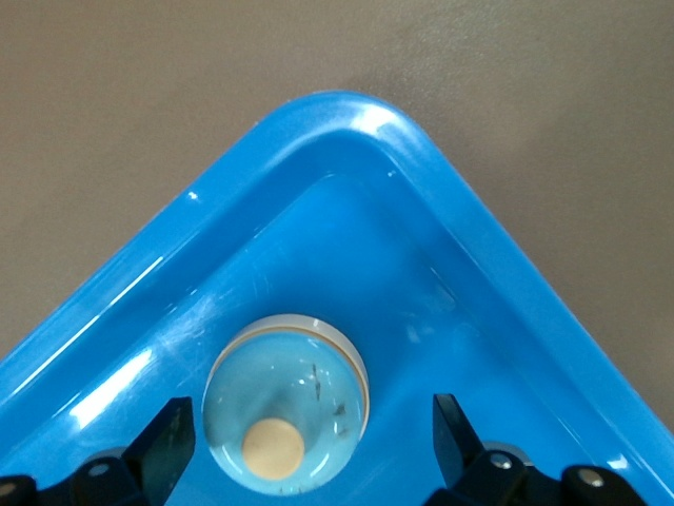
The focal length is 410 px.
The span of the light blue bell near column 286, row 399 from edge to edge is 6 centimetres.
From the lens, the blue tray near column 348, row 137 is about 13 centimetres away.
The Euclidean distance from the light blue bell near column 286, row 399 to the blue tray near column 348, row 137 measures 9 centimetres.
